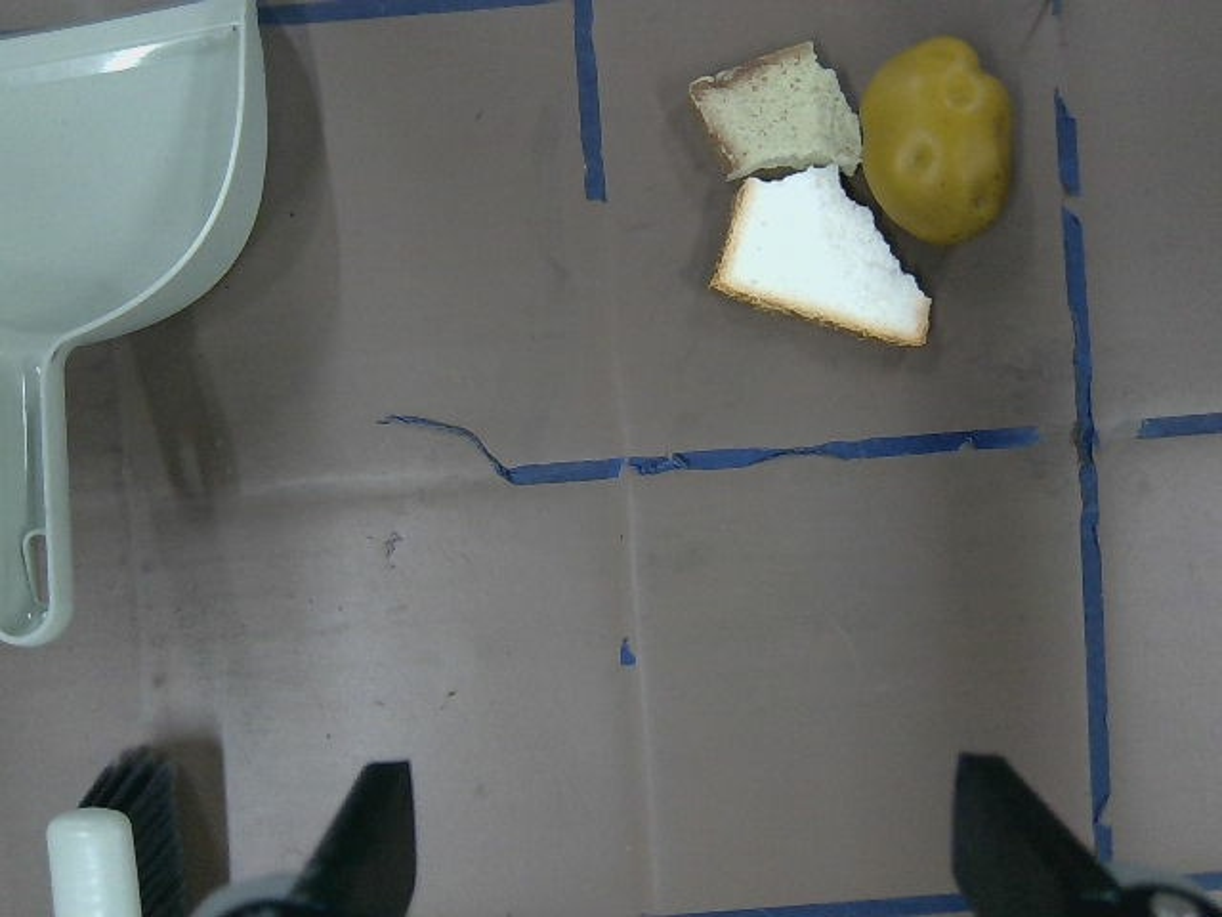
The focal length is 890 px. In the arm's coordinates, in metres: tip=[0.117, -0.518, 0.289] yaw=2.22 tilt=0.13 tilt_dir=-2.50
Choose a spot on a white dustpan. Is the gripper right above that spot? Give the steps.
White dustpan: at (134, 119)
Spot straight below the gripper: (641, 584)
Error right in the image ≈ -0.247 m
Error up in the image ≈ 0.238 m
Image right, in the arm's axes = (cos(yaw), sin(yaw)) = (cos(2.22), sin(2.22)) = (-0.605, 0.797)
Image up, in the arm's axes = (-sin(yaw), cos(yaw)) = (-0.797, -0.605)
Move = error right × image right + error up × image up = -0.247 × (-0.605, 0.797) + 0.238 × (-0.797, -0.605) = (-0.040, -0.341) m
New position = tip + move = (0.117, -0.518) + (-0.040, -0.341) = (0.077, -0.859) m
Length of the move = √((-0.040)² + (-0.341)²) = 0.343 m
Lined up (within 0.02 m)? 0.343 ≥ 0.02, so no
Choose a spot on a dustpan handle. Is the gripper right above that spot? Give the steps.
Dustpan handle: at (35, 583)
Spot straight below the gripper: (641, 584)
Error right in the image ≈ -0.260 m
Error up in the image ≈ 0.015 m
Image right, in the arm's axes = (cos(yaw), sin(yaw)) = (cos(2.22), sin(2.22)) = (-0.605, 0.797)
Image up, in the arm's axes = (-sin(yaw), cos(yaw)) = (-0.797, -0.605)
Move = error right × image right + error up × image up = -0.260 × (-0.605, 0.797) + 0.015 × (-0.797, -0.605) = (0.145, -0.216) m
New position = tip + move = (0.117, -0.518) + (0.145, -0.216) = (0.262, -0.734) m
Length of the move = √(0.145² + (-0.216)²) = 0.260 m
Lined up (within 0.02 m)? 0.260 ≥ 0.02, so no
